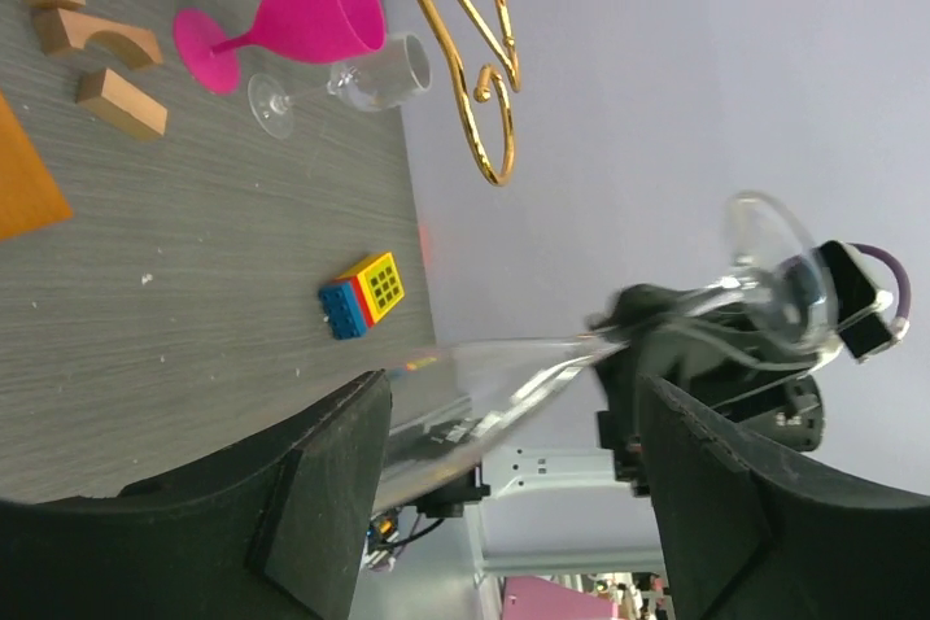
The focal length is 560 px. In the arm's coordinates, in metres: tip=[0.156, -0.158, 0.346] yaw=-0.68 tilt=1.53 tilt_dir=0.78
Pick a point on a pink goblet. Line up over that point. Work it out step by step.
Pink goblet: pixel (321, 30)
Going straight down, the gripper lands: left of the picture
Gap right in the picture ≈ 0.067 m
Gap up in the picture ≈ 0.383 m
Picture right, in the arm's axes = (cos(yaw), sin(yaw)) = (cos(-0.68), sin(-0.68)) = (0.778, -0.629)
Picture up, in the arm's axes = (-sin(yaw), cos(yaw)) = (0.629, 0.778)
Move = gap right × picture right + gap up × picture up = 0.067 × (0.778, -0.629) + 0.383 × (0.629, 0.778) = (0.293, 0.256) m
New position = tip + move = (0.156, -0.158) + (0.293, 0.256) = (0.449, 0.098) m
Length of the move = √(0.293² + 0.256²) = 0.389 m
Lined up to begin with (within 0.02 m)? 0.389 ≥ 0.02, so no
